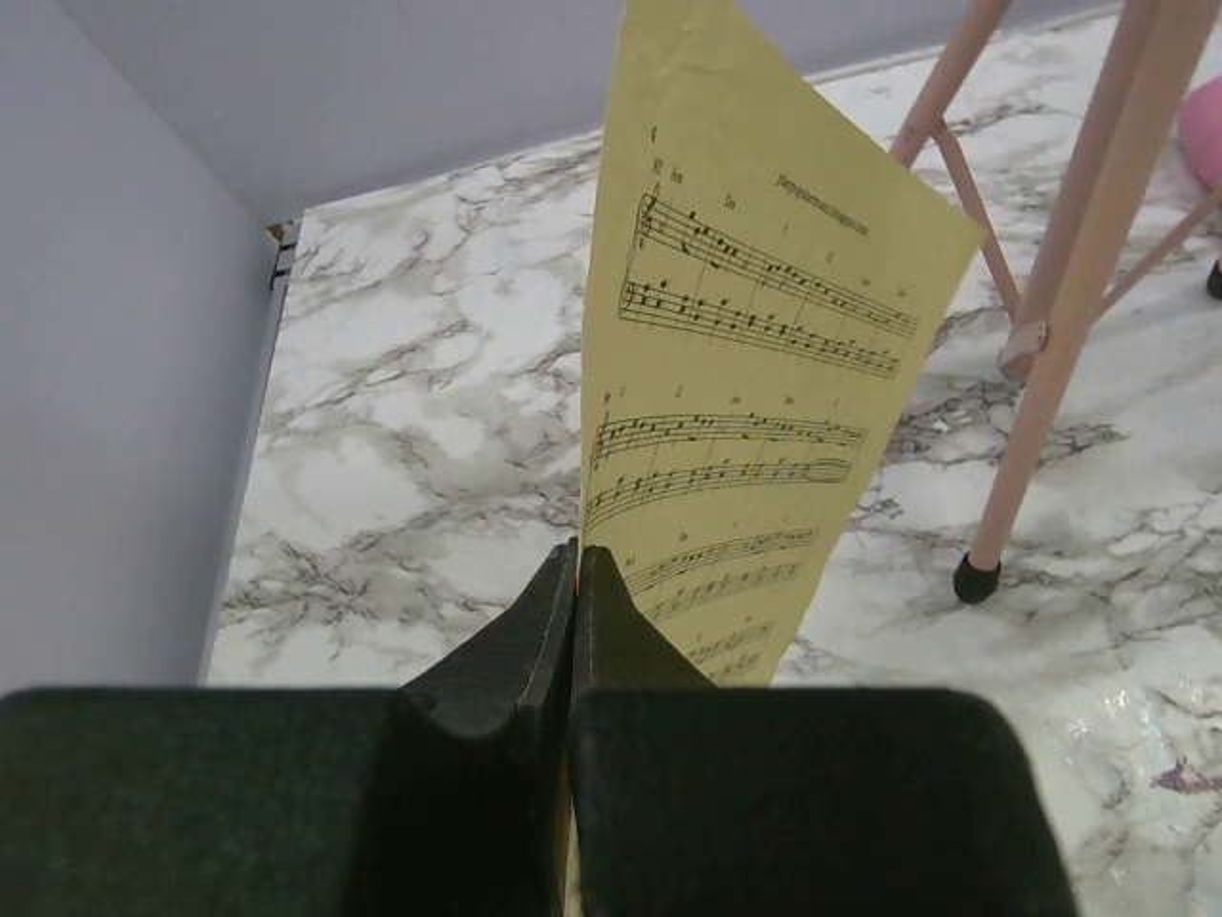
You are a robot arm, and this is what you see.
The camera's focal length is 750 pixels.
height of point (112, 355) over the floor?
Roughly 9 centimeters.

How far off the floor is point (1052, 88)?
Roughly 0 centimeters.

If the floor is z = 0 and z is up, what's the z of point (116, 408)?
Roughly 8 centimeters.

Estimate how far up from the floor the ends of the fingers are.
Roughly 26 centimeters.

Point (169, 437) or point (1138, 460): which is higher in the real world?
Point (169, 437).

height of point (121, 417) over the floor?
Roughly 7 centimeters.

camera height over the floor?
Roughly 40 centimeters.

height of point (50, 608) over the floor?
Roughly 8 centimeters.

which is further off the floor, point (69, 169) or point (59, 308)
Point (69, 169).

